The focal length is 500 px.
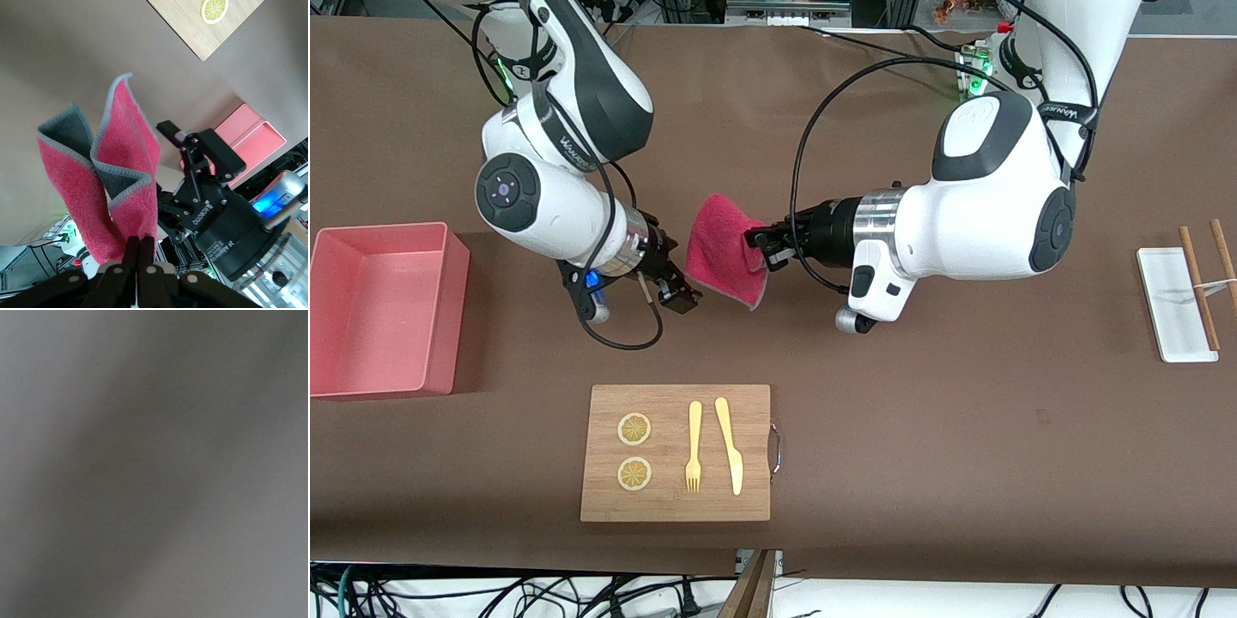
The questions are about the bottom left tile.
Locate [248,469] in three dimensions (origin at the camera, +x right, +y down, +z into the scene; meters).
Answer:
(0.074, 0.005, 0.417)

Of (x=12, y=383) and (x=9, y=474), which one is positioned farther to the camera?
(x=9, y=474)

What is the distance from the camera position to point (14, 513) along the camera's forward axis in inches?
15.76

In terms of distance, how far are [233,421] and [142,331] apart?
0.098m

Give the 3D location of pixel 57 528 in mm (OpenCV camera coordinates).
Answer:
(-80, 54, 411)

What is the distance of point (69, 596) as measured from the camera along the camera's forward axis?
0.438m

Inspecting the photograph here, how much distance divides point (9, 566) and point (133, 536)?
0.110 metres

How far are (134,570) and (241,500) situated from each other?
0.354 feet

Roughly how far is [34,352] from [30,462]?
0.084 m

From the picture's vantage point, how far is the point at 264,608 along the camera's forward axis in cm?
47.2

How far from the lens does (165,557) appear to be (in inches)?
17.21

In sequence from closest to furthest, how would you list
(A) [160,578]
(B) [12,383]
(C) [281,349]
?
1. (B) [12,383]
2. (C) [281,349]
3. (A) [160,578]

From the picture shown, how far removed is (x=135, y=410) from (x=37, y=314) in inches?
3.90

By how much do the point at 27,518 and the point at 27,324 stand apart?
0.152m

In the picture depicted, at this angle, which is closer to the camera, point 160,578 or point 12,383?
point 12,383

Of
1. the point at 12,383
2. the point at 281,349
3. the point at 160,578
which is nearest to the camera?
the point at 12,383

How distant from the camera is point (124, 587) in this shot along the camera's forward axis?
443 millimetres

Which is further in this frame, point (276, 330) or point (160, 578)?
point (160, 578)

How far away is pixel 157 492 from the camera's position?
0.413m

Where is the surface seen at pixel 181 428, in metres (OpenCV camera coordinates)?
(0.020, -0.026, 0.396)

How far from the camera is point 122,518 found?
1.367 feet

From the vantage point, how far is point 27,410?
372mm

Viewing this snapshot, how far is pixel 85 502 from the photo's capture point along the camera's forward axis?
1.334ft
